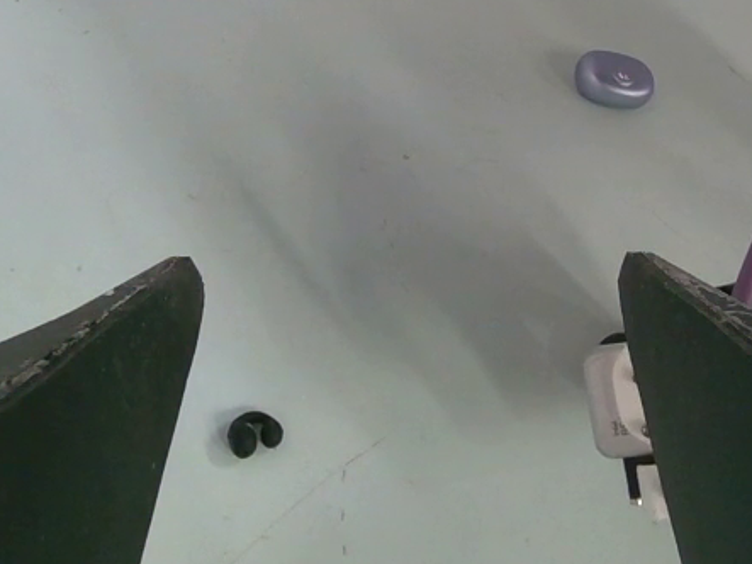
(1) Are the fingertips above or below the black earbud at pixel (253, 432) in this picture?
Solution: above
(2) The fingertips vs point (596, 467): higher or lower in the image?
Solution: higher
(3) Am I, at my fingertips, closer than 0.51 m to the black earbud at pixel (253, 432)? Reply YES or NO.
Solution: YES
